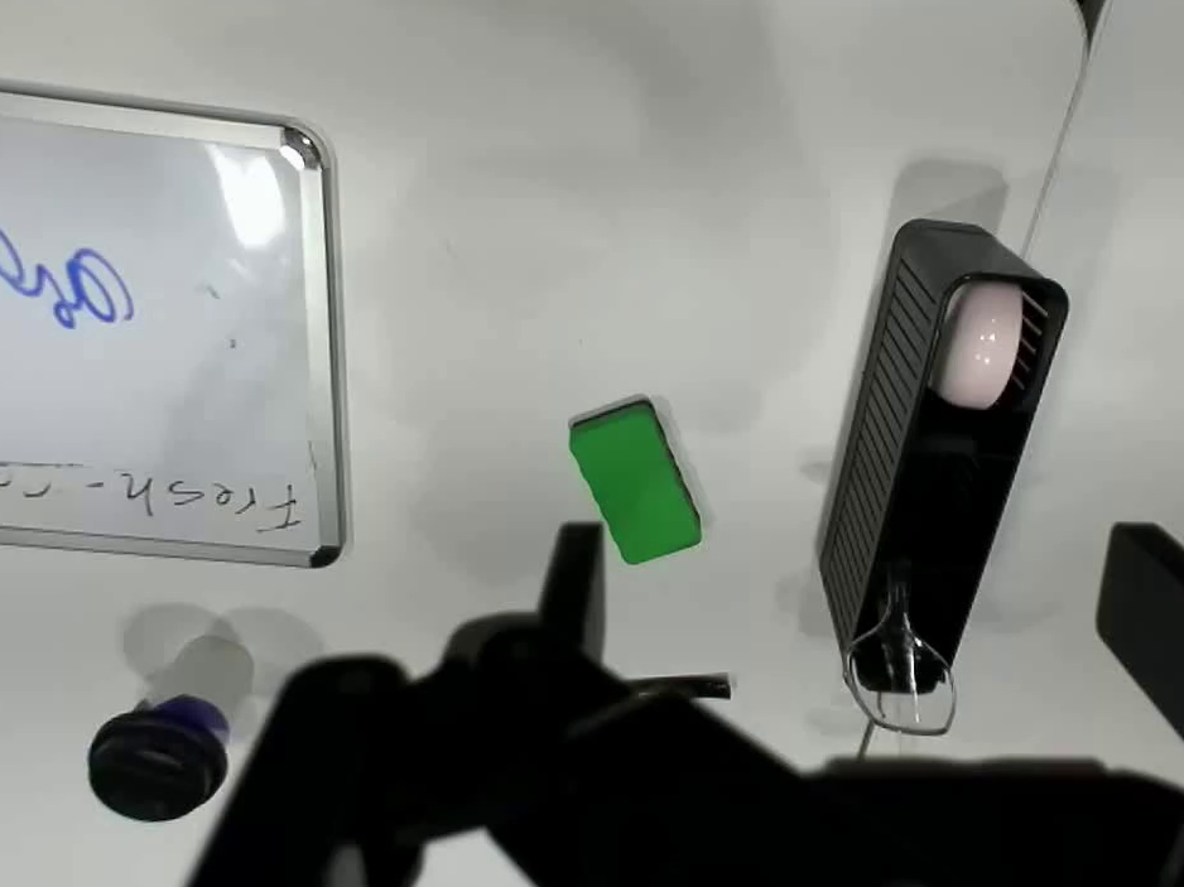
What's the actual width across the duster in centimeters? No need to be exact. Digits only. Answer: 6
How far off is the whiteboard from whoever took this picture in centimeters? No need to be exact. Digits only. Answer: 54
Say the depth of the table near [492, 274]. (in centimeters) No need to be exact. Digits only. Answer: 53
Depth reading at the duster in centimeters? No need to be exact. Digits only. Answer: 58
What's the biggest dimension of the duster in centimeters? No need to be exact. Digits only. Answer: 11
